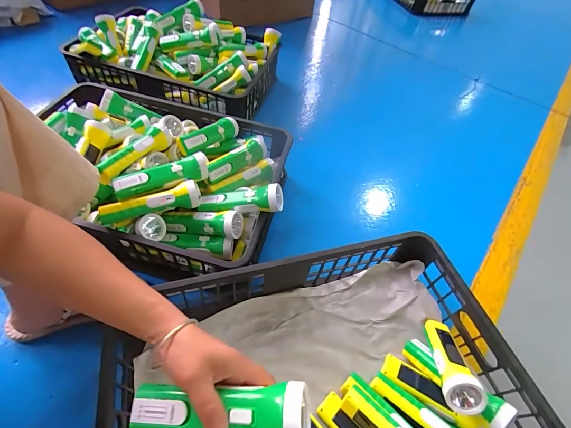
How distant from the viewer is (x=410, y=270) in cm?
66.0

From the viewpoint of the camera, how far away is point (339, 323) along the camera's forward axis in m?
0.613

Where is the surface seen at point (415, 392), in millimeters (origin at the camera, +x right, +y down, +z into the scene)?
(220, 301, 533)

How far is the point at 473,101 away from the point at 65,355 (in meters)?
1.876

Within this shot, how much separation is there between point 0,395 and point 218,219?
443 millimetres

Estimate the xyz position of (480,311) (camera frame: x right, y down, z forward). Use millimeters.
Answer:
(328, 164, 529)

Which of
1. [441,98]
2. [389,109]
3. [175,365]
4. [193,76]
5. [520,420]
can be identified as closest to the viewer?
[175,365]

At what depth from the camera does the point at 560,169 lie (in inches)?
49.41

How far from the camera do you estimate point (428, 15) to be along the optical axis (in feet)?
6.842

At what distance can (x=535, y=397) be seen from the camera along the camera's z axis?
1.504ft

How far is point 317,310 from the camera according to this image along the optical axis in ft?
2.033

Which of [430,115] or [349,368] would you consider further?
[430,115]

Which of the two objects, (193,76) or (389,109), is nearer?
(193,76)

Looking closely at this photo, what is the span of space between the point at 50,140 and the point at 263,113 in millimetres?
876

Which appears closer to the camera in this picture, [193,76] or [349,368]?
[349,368]

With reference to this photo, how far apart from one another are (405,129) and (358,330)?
159.5cm

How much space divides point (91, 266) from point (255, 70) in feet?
2.688

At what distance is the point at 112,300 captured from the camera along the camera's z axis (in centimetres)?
30.7

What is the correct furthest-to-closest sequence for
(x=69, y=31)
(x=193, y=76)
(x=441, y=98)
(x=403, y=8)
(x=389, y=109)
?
(x=403, y=8) > (x=389, y=109) > (x=441, y=98) > (x=69, y=31) > (x=193, y=76)

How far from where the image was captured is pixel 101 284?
308 mm

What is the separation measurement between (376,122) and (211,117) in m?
1.361

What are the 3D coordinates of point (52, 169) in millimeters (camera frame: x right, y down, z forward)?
(-336, -64, 431)

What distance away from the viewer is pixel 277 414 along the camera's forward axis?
270 millimetres
